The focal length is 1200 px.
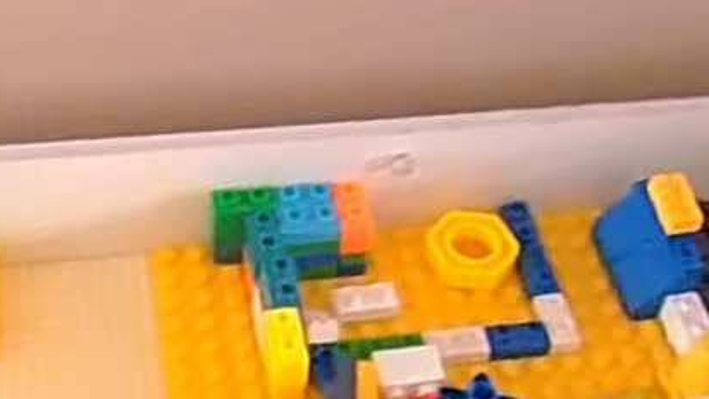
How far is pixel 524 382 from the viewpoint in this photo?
58.6cm

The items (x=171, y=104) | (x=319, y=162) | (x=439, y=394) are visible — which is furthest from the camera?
(x=171, y=104)

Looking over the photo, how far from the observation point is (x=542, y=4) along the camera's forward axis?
123.3 cm

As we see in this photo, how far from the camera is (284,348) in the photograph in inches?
21.82

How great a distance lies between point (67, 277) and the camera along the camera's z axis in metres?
0.621

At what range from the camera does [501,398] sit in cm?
57.4

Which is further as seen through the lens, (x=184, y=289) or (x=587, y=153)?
(x=587, y=153)

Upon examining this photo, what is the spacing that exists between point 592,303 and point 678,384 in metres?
0.069

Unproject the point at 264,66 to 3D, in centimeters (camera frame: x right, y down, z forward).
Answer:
(-8.9, -13.1, 118.6)

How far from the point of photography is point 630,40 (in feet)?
3.963

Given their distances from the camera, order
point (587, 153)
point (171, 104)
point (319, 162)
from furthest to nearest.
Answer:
point (171, 104), point (587, 153), point (319, 162)

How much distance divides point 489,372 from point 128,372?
0.177 metres

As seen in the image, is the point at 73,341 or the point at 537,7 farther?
the point at 537,7

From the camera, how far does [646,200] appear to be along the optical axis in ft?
2.085

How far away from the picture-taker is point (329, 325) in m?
0.593

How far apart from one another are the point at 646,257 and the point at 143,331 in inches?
10.32

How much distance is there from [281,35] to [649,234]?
0.614m

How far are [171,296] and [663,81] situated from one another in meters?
0.732

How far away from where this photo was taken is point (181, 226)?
2.071 feet

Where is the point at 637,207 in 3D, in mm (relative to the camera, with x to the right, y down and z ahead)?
(148, 4, 640)

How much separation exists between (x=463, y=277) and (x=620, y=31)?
25.40 inches

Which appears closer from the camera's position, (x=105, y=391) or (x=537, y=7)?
(x=105, y=391)

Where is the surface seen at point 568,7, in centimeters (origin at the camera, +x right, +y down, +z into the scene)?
(21.3, -19.1, 122.5)
